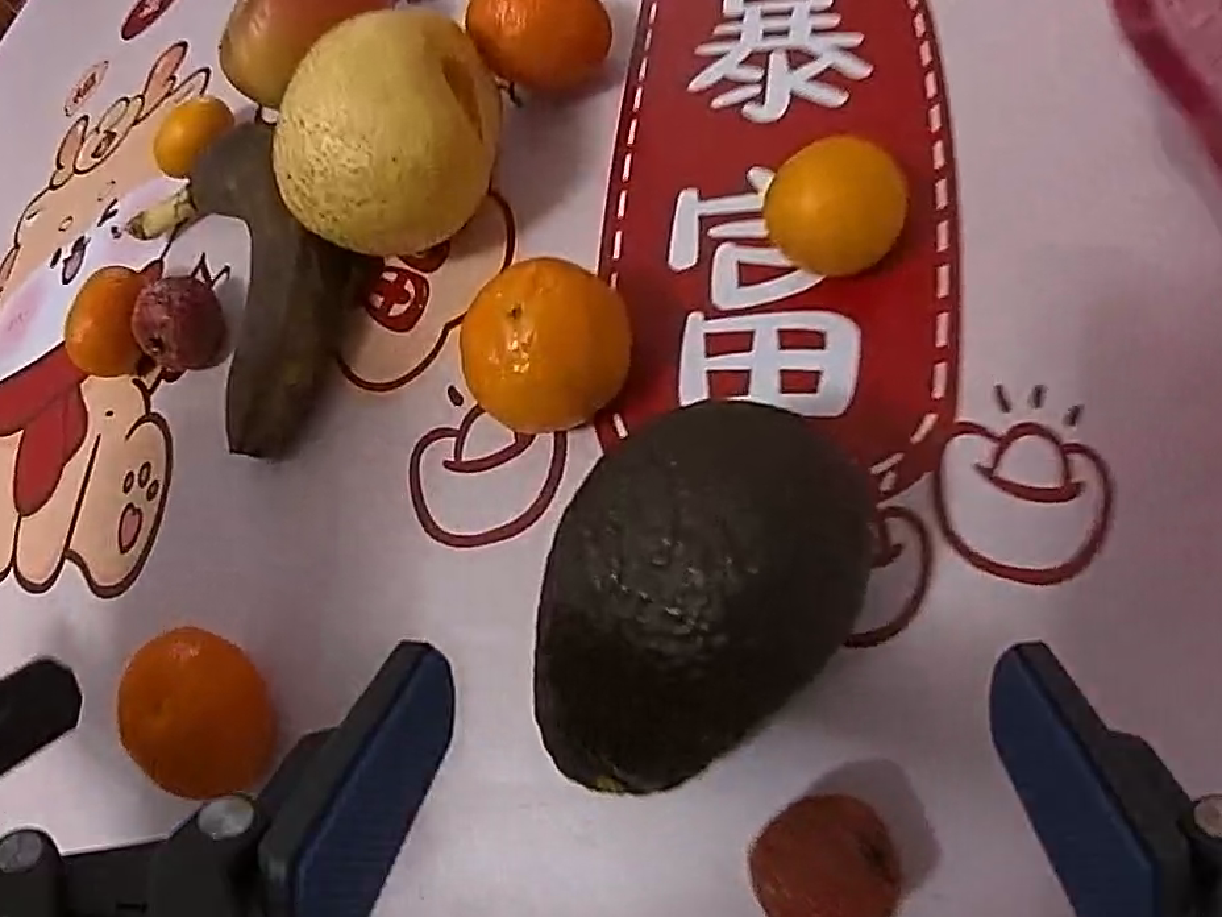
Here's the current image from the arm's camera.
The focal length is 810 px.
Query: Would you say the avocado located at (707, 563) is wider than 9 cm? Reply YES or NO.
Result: NO
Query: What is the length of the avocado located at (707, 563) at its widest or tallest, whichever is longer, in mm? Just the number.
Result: 77
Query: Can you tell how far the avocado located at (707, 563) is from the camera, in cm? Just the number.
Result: 13
